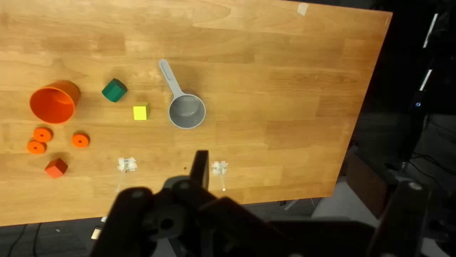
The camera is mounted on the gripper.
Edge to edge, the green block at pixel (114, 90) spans 0.048 metres.
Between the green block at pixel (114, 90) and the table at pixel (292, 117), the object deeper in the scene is the table.
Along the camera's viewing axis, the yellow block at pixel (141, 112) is 0.605 metres out.
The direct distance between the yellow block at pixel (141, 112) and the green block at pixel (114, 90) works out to 0.075 metres.
